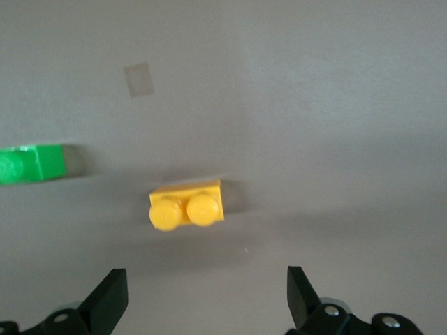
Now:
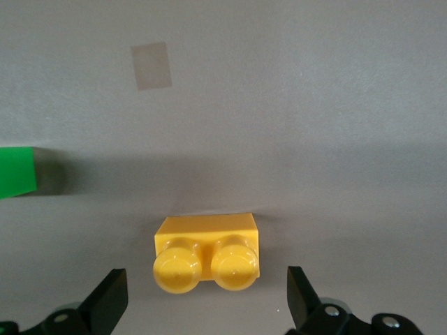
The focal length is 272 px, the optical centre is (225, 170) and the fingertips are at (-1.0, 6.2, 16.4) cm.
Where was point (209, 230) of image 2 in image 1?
[186, 189]
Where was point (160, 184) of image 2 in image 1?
[152, 162]
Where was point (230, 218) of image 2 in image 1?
[203, 183]
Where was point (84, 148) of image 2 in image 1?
[97, 142]
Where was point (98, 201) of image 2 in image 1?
[109, 178]
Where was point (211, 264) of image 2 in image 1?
[187, 209]
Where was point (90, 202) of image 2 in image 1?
[104, 179]
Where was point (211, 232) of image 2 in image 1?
[187, 190]
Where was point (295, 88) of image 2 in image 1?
[242, 87]
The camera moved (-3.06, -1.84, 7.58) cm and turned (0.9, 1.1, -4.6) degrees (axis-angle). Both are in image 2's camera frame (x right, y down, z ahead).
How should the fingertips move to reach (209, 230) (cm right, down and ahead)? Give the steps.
In image 1: (186, 189)
Lens distortion: small
Corrected for the turn = (186, 189) rotated by (-0.9, -1.1, 4.6) degrees = (179, 190)
Shift in y = 190 - 230 = -40 px
Pixels from centre = 190 - 170 = 20 px
Depth = (focal length * move down - pixels from centre * move ahead) / shift = (272 * (-1.84) - 20 * 7.58) / (-40) = (-500.48 - 151.6) / (-40) = -652.08 / (-40) = 16.3 cm
Right of the camera = (x - centre x) * depth / focal length = (209 - 225) * 16.3 / 272 = -1.0 cm
Down from the camera = (y - centre y) * depth / focal length = (230 - 170) * 16.3 / 272 = 3.6 cm
Offset = (right, down, depth) - fingertips = (-1.0, 3.6, 16.3) - (-1.0, 6.2, 16.4) = (0.0, -2.6, -0.1) cm
Is that point where the fingertips would close? no
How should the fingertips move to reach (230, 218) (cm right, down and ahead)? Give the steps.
In image 1: (203, 183)
Lens distortion: small
Corrected for the turn = (203, 183) rotated by (-0.9, -1.1, 4.6) degrees = (197, 185)
Shift in x = 197 - 230 = -33 px
Pixels from centre = 197 - 225 = -28 px
Depth = (focal length * move right - pixels from centre * move ahead) / shift = (272 * (-3.06) - (-28) * 7.58) / (-33) = (-832.32 - (-212.24)) / (-33) = -620.08 / (-33) = 18.8 cm
Right of the camera = (x - centre x) * depth / focal length = (230 - 225) * 18.8 / 272 = 0.3 cm
Down from the camera = (y - centre y) * depth / focal length = (218 - 170) * 18.8 / 272 = 3.3 cm
Offset = (right, down, depth) - fingertips = (0.3, 3.3, 18.8) - (-1.0, 6.2, 16.4) = (1.3, -2.9, 2.4) cm
Is that point where the fingertips would close? no
